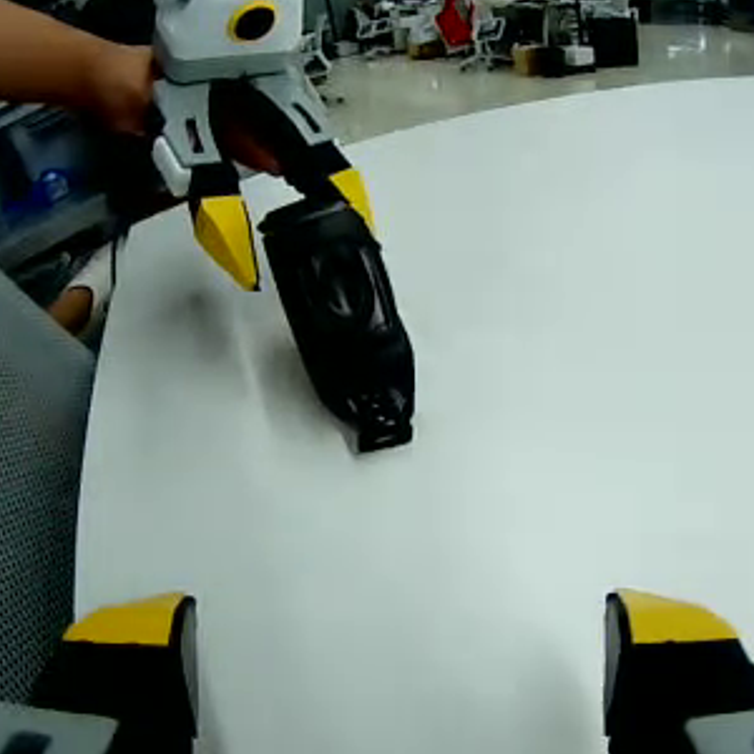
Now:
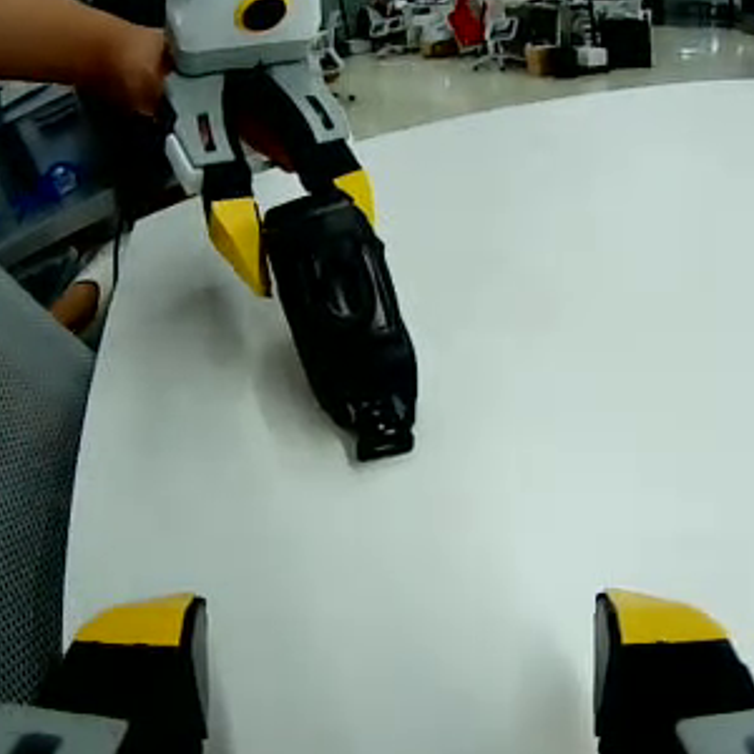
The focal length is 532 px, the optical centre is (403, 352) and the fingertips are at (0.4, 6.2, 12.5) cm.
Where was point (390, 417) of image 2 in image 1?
[389, 409]
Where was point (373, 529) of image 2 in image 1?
[370, 526]
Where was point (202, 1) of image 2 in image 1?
[193, 11]
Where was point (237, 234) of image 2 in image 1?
[227, 232]
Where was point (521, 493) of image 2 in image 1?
[516, 484]
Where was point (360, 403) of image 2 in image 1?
[360, 396]
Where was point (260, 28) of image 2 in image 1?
[250, 38]
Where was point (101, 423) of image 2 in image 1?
[103, 424]
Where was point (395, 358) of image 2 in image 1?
[394, 354]
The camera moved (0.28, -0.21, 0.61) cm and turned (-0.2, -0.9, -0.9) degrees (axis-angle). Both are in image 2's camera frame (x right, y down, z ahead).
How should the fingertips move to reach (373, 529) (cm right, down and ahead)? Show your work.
In image 1: (370, 526)
Lens distortion: small
Without the rotation = (370, 526) rotated by (0.2, 0.9, 0.9) degrees = (376, 523)
Parallax in y = 523 - 529 = -6 px, too small to triangulate
Depth by eye: about 18.7 cm
Right of the camera: about -1.1 cm
Down from the camera: about 6.5 cm
Offset = (right, down, depth) - fingertips = (-1.1, 6.5, 18.7) - (0.4, 6.2, 12.5) = (-1.5, 0.3, 6.2) cm
Is that point where the fingertips would close? no
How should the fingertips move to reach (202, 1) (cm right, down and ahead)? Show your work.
In image 1: (193, 11)
Lens distortion: too large to triangulate
Depth by eye: about 19.9 cm
Right of the camera: about -9.5 cm
Down from the camera: about -16.6 cm
Offset = (right, down, depth) - fingertips = (-9.5, -16.6, 19.9) - (0.4, 6.2, 12.5) = (-9.9, -22.8, 7.4) cm
Is that point where the fingertips would close? no
